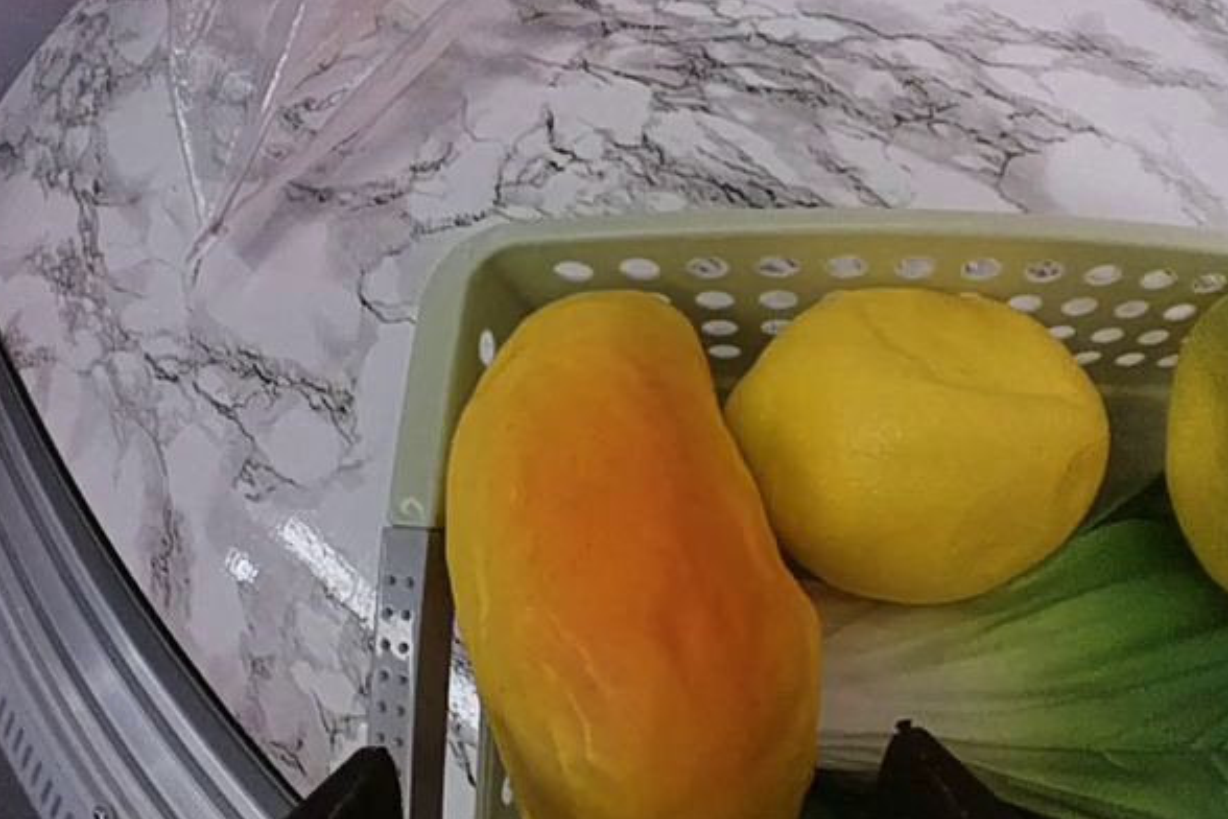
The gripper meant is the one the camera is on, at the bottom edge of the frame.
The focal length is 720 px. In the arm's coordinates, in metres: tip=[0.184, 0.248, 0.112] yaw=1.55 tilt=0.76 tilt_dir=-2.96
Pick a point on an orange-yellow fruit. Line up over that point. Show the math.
Orange-yellow fruit: at (640, 629)
Where the gripper would land: (634, 784)
Error right in the picture ≈ 0.003 m
Error up in the picture ≈ 0.023 m
Picture right, in the arm's axes = (cos(yaw), sin(yaw)) = (cos(1.55), sin(1.55)) = (0.021, 1.000)
Picture up, in the arm's axes = (-sin(yaw), cos(yaw)) = (-1.000, 0.021)
Move = error right × picture right + error up × picture up = 0.003 × (0.021, 1.000) + 0.023 × (-1.000, 0.021) = (-0.023, 0.003) m
Target = tip + move = (0.184, 0.248) + (-0.023, 0.003) = (0.161, 0.251) m
Length of the move = √((-0.023)² + 0.003²) = 0.023 m
Lined up before moving (within 0.02 m)? 0.023 ≥ 0.02, so no
